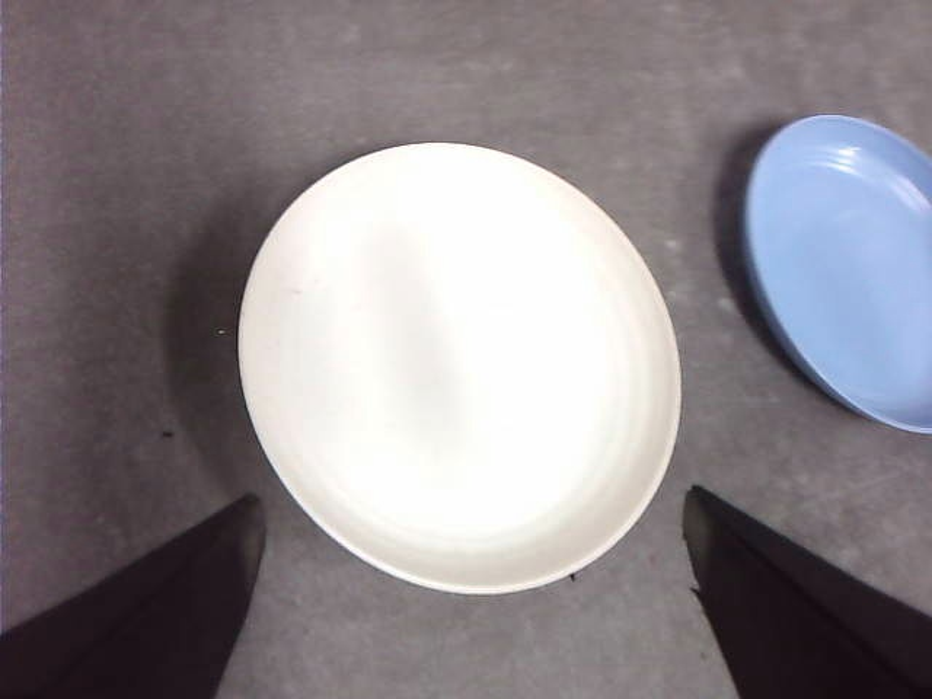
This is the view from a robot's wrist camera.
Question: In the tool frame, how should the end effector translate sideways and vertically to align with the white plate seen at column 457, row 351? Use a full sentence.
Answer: To line the gripper up with the white plate seen at column 457, row 351 in its own frame, it should move 1.0 centimetres to the left and 4.0 centimetres down.

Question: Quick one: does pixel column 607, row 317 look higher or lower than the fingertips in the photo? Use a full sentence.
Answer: In the photo, pixel column 607, row 317 appears higher than the fingertips.

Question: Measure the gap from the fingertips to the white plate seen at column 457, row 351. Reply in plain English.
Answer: Distance from the fingertips to the white plate seen at column 457, row 351: 19.6 centimetres.

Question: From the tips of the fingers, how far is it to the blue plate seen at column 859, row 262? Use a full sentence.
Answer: The gap between the jaw tips and the blue plate seen at column 859, row 262 is about 38.3 centimetres.

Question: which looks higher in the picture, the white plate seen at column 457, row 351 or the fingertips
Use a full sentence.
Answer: The white plate seen at column 457, row 351 is higher in the picture.

